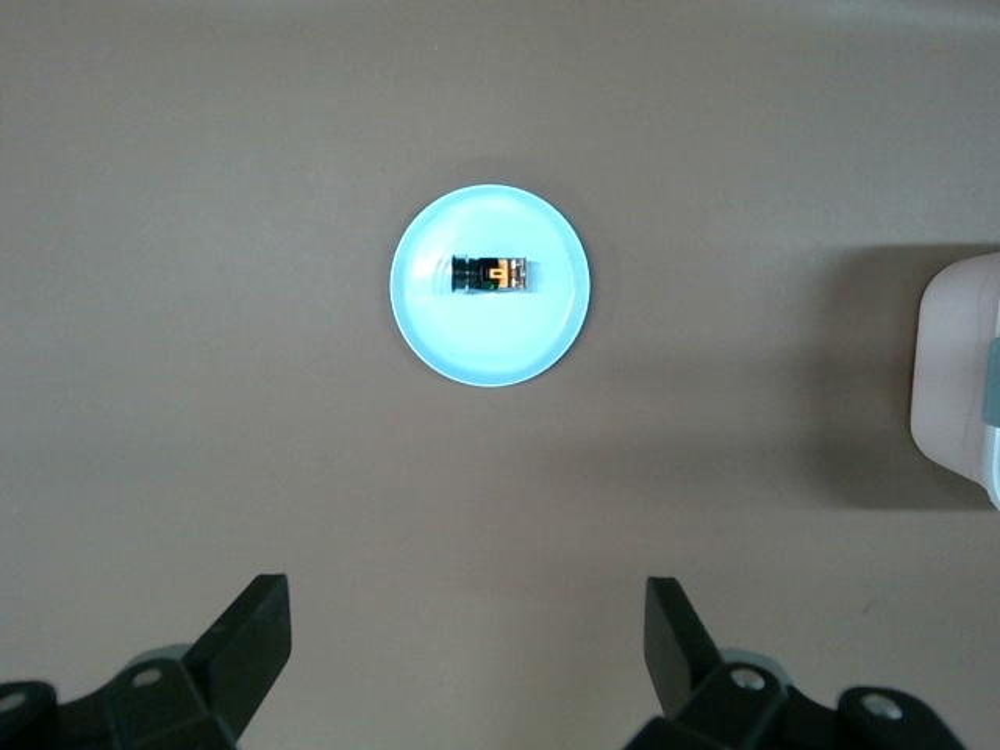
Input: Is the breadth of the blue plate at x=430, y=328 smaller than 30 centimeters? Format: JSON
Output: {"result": true}
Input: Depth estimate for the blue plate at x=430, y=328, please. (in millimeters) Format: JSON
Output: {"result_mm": 579}
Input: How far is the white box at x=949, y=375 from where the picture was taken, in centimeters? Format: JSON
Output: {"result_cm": 51.2}
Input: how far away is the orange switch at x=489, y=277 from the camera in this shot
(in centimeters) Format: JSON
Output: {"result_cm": 54.5}
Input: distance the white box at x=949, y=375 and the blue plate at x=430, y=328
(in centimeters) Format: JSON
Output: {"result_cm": 45.7}
